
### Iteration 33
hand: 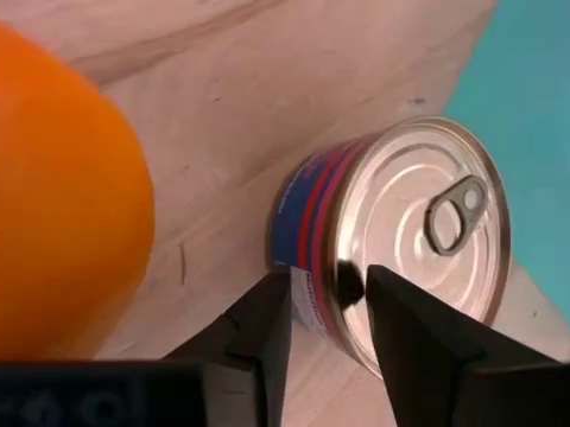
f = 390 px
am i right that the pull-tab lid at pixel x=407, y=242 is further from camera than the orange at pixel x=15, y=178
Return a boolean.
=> True
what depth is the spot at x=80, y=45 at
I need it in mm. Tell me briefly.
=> Depth: 104 mm.

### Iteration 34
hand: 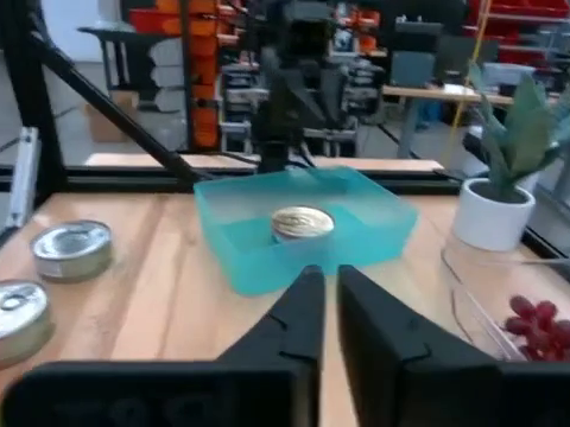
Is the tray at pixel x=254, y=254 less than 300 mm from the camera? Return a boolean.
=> False
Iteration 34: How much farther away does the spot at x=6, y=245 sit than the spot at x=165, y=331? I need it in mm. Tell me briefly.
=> That's about 118 mm.
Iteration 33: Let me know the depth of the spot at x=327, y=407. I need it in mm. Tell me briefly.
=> It's roughly 153 mm from the lens.

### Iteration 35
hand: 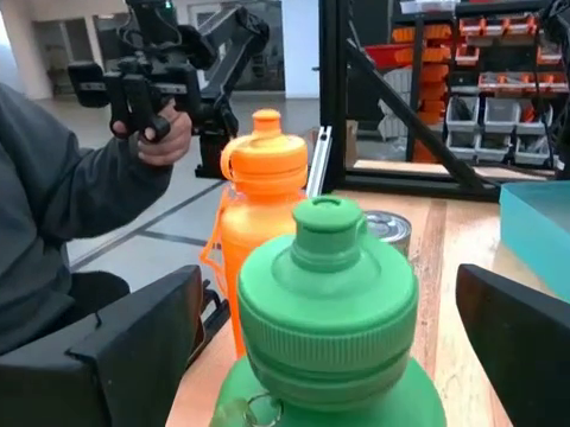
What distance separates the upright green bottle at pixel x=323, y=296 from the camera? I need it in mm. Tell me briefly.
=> The upright green bottle at pixel x=323, y=296 sits about 88 mm away.
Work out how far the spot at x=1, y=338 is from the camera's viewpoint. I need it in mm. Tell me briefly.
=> The camera is 494 mm from the spot at x=1, y=338.
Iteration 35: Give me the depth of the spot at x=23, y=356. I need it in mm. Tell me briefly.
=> The spot at x=23, y=356 sits about 60 mm away.
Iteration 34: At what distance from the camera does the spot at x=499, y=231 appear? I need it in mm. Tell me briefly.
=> Roughly 526 mm from the viewpoint.

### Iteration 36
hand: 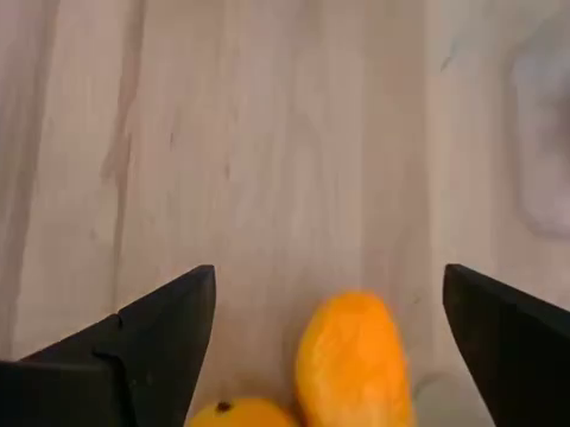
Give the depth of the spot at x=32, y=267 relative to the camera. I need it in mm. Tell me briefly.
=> Roughly 201 mm.
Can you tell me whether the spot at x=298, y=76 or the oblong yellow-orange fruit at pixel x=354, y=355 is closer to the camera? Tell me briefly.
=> The oblong yellow-orange fruit at pixel x=354, y=355 is closest.
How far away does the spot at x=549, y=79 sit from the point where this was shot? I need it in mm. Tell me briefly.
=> Roughly 282 mm.
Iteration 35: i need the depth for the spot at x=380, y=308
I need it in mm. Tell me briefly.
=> It's roughly 86 mm from the lens.
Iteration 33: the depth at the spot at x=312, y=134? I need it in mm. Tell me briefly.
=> 144 mm from the camera.

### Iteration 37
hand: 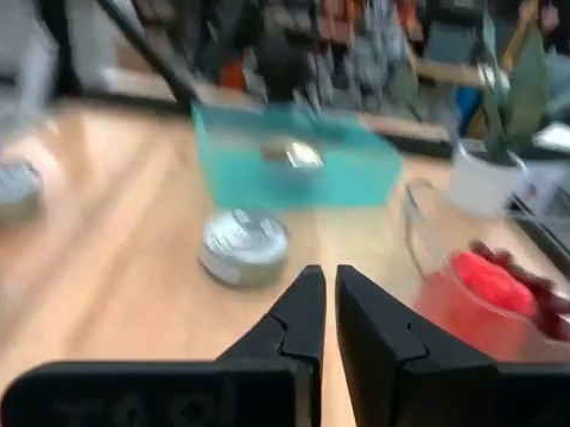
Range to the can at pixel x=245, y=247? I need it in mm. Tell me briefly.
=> 351 mm.
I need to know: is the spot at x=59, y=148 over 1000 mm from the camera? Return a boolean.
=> False
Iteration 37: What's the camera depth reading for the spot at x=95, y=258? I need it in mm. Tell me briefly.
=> About 356 mm from the camera.
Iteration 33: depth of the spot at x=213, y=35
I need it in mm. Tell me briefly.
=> Roughly 123 mm from the viewpoint.
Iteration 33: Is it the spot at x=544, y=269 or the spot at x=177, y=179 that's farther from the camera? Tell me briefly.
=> The more distant is the spot at x=544, y=269.
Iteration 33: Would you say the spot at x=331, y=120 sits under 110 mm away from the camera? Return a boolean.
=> False
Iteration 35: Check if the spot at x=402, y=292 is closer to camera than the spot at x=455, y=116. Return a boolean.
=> True
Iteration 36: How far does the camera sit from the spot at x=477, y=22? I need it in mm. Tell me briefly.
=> Estimated at 279 mm.
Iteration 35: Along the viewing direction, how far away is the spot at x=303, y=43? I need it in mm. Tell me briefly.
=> Roughly 4716 mm.
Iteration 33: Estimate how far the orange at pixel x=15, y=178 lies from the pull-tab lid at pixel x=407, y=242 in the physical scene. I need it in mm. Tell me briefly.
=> It comes to 108 mm.
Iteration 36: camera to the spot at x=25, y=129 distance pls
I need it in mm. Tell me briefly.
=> 210 mm.
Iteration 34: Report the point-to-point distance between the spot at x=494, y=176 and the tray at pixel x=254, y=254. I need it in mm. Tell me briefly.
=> That's roughly 359 mm.
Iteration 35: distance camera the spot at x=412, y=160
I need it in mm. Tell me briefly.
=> It's roughly 2609 mm from the lens.
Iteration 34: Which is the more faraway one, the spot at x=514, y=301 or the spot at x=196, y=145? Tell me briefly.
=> The spot at x=196, y=145, it's more distant.
